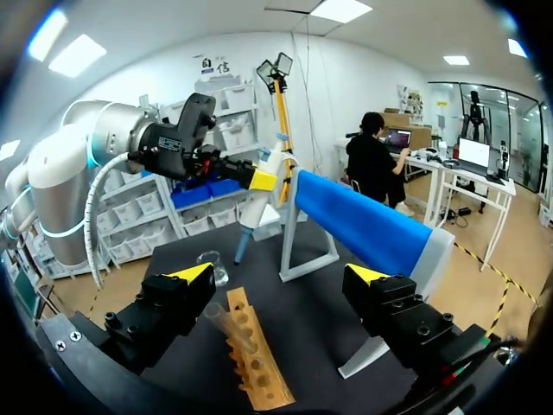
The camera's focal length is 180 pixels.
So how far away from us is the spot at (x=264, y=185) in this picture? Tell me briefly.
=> The scene depth at the spot at (x=264, y=185) is 0.24 metres.
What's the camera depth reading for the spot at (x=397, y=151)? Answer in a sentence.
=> The z-distance from the camera to the spot at (x=397, y=151) is 1.54 metres.
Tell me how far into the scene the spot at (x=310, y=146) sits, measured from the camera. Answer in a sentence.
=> From the look of it, the spot at (x=310, y=146) is 2.54 metres from the camera.
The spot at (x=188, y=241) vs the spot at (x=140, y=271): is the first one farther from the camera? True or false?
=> false
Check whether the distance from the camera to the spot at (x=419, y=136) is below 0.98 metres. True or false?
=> false
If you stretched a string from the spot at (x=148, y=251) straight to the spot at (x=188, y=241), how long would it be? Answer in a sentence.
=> The spot at (x=188, y=241) lies at a distance from the spot at (x=148, y=251) of about 1.65 metres.
